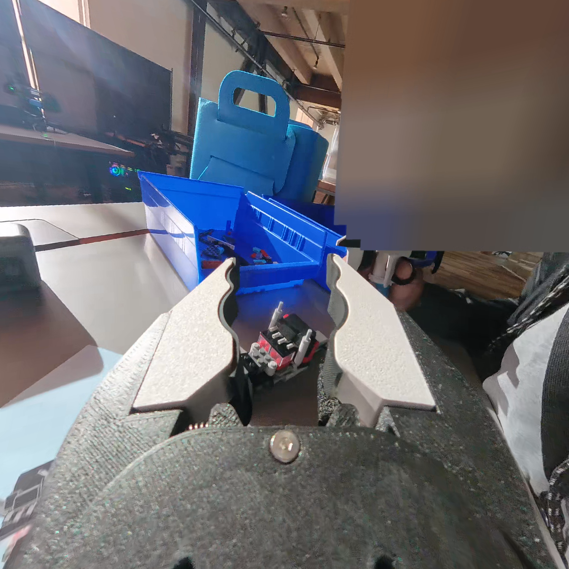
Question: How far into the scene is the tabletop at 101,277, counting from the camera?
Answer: About 30.1 cm.

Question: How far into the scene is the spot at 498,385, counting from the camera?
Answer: About 28.2 cm.

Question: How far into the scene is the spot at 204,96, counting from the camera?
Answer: About 454.3 cm.

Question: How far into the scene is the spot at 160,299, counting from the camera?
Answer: About 29.0 cm.

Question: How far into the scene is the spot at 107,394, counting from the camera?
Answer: About 6.4 cm.

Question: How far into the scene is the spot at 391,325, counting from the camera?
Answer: About 8.5 cm.

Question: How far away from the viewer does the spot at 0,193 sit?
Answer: About 220.0 cm.

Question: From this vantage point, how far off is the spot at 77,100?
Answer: About 291.4 cm.

